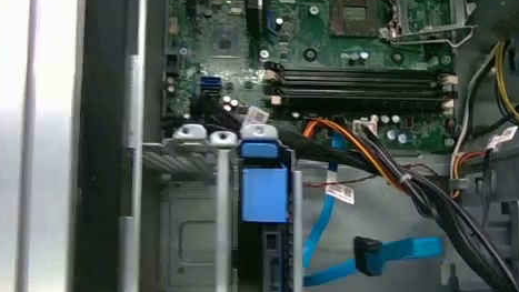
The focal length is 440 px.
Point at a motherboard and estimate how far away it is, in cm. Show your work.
Location: (311, 9)
Endpoints: (169, 17), (471, 29)
Apparent span = √((471 - 169)² + (29 - 17)²) = 302 px
Real span ≈ 24.9 cm
Distance from the camera = focal length × real span / apparent span = 440 × 24.9 / 302 = 36.3 cm
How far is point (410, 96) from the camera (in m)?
0.362
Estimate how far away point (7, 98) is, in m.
0.368
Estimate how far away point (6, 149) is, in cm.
36.4
